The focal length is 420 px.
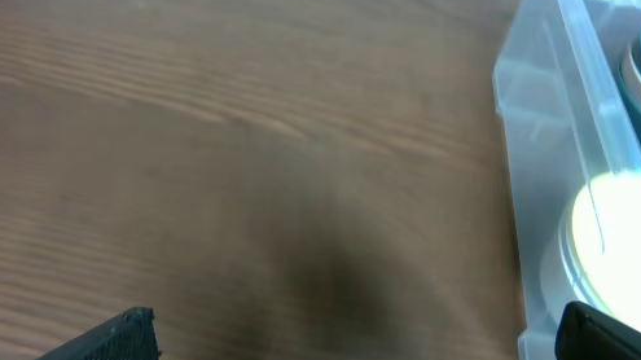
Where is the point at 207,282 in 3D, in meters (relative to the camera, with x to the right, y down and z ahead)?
(-0.066, 0.061, 0.254)

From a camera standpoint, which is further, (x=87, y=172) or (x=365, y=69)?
(x=365, y=69)

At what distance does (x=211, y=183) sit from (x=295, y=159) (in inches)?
2.47

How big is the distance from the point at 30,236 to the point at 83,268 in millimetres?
40

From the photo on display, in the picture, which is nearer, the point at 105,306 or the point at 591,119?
the point at 591,119

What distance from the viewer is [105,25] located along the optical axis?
1.254ft

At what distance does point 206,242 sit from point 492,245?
194mm

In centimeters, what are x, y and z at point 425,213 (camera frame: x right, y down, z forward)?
(7.6, 2.4, 30.0)

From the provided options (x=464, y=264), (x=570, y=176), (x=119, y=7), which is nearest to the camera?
(x=570, y=176)

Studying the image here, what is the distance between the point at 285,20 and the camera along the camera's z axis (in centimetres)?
42.0

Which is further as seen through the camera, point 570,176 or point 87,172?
point 87,172

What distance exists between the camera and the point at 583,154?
0.214 metres

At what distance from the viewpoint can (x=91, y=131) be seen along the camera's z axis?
0.311 meters

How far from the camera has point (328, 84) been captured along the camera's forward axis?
0.371 metres

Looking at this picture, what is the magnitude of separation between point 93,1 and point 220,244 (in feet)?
0.935

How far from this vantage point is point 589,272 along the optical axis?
203 millimetres

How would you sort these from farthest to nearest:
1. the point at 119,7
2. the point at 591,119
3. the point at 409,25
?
1. the point at 409,25
2. the point at 119,7
3. the point at 591,119

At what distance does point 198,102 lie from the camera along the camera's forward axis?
34.0cm

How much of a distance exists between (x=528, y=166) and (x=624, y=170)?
0.133m

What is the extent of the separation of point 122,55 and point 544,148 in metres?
0.339

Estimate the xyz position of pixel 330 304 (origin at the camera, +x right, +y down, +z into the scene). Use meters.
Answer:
(0.007, 0.075, 0.253)

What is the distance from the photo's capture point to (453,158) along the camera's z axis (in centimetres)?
33.6

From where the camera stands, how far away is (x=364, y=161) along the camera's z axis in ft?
1.059
